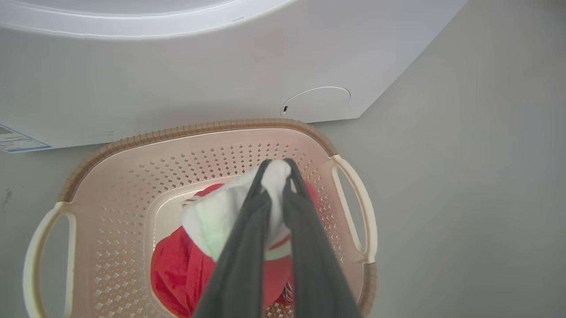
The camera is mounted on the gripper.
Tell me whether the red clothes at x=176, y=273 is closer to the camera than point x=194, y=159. Yes.
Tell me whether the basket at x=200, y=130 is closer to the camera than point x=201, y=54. No.
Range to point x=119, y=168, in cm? 26 centimeters.
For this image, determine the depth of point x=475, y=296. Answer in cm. 35 centimeters.
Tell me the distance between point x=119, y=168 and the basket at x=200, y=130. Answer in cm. 11 centimeters.
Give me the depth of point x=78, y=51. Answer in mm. 185 millimeters.
